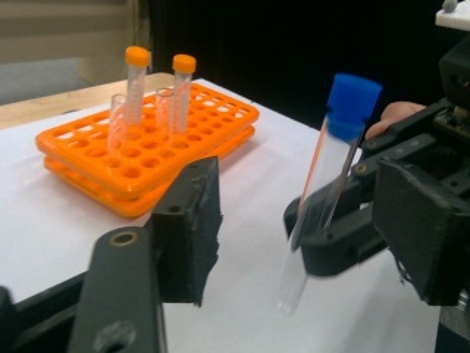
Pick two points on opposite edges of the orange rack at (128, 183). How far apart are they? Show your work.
Physical span ≈ 23.6 cm
Edge pixels: (67, 181), (258, 117)
Span in the image = sqrt((258 - 67)^2 + (181 - 117)^2) = 201 px
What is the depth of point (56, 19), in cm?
138.8
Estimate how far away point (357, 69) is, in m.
1.029
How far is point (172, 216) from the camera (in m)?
0.072
